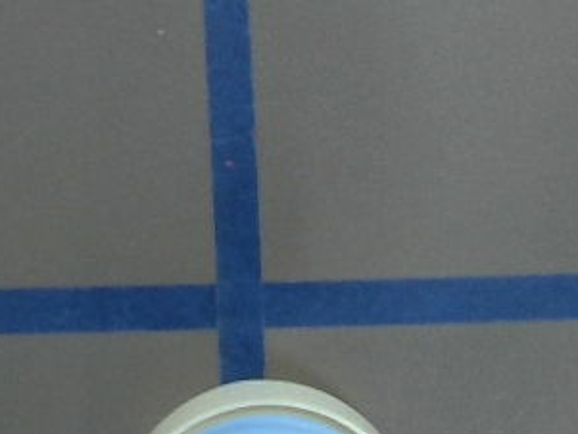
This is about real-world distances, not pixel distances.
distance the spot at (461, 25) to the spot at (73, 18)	8.3 centimetres
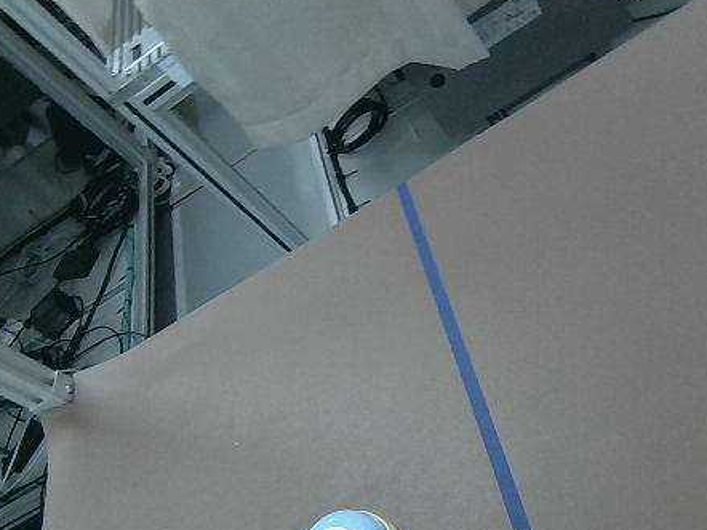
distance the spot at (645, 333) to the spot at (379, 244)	24.2 centimetres
